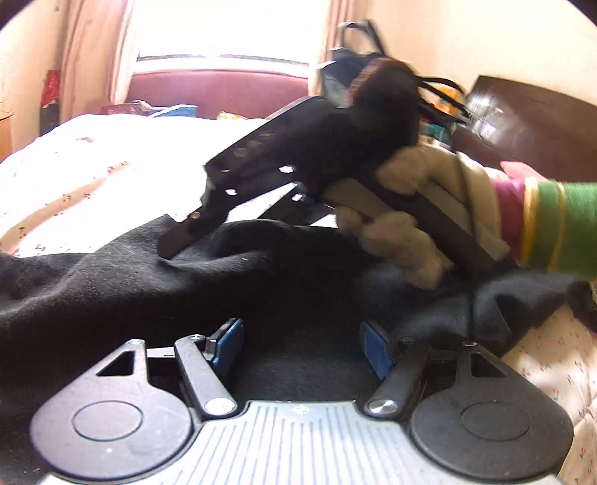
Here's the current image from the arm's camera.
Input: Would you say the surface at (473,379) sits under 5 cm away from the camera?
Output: no
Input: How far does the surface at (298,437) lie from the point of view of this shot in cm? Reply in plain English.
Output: Close to 5 cm.
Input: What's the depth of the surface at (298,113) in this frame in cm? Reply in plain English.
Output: It's about 13 cm away.
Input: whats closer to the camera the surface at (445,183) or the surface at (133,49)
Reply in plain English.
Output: That's the surface at (445,183).
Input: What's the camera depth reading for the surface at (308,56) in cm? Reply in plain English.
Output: Roughly 185 cm.
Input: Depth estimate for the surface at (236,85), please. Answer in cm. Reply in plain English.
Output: I'd estimate 168 cm.
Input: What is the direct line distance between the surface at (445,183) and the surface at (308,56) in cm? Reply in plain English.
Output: About 234 cm apart.
